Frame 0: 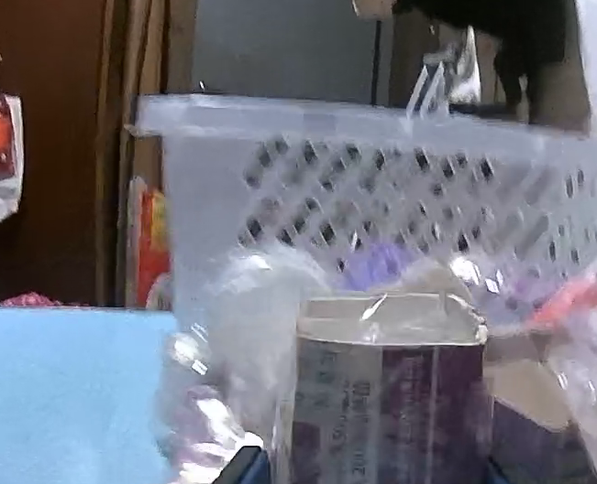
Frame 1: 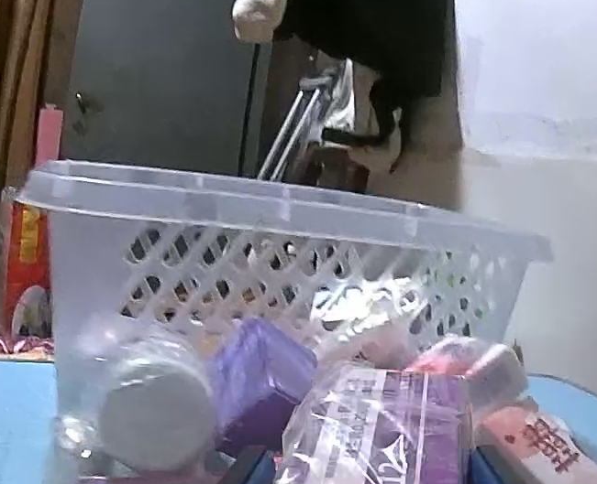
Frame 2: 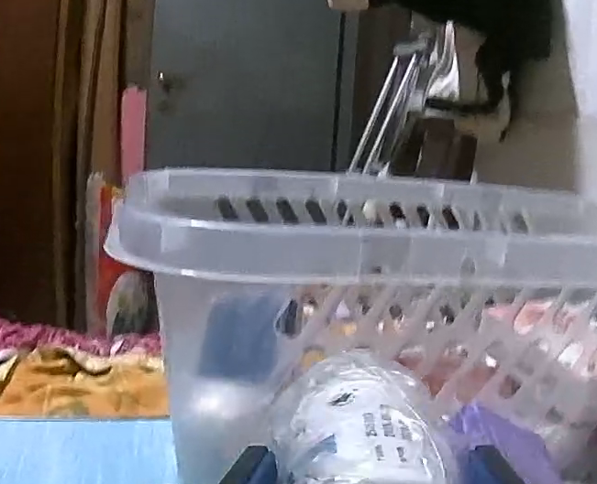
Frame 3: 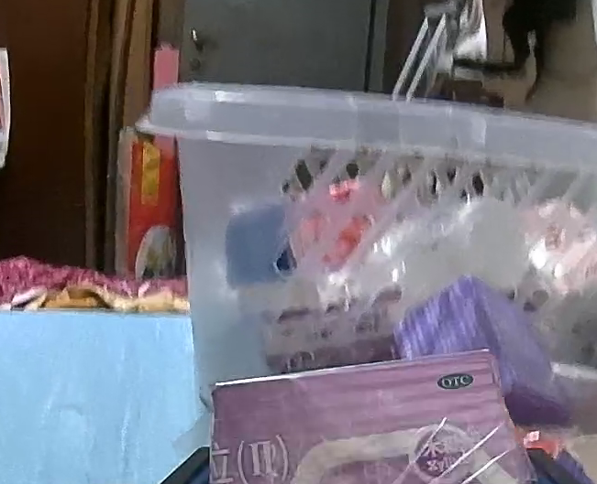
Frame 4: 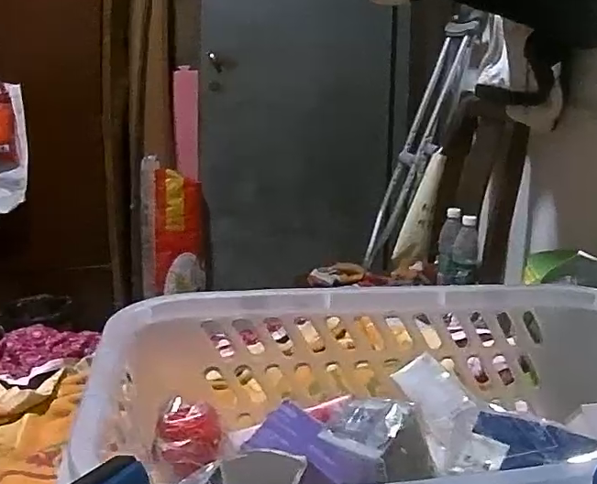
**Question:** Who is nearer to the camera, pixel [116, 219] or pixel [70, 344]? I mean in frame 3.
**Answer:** pixel [70, 344]

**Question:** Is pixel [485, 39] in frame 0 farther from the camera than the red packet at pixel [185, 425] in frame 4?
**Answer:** yep

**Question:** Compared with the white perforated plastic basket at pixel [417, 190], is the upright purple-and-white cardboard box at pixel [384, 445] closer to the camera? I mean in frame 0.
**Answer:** yep

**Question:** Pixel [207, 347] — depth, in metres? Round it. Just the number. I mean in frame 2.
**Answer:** 0.2

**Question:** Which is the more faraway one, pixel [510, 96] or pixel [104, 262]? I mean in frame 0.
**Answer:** pixel [104, 262]

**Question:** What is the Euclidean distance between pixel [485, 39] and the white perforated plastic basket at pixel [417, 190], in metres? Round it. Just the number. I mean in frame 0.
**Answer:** 1.2

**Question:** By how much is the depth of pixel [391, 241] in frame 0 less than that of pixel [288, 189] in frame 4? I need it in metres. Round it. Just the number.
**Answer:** 2.4

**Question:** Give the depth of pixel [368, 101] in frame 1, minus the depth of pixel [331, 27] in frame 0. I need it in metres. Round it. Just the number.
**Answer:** -1.3

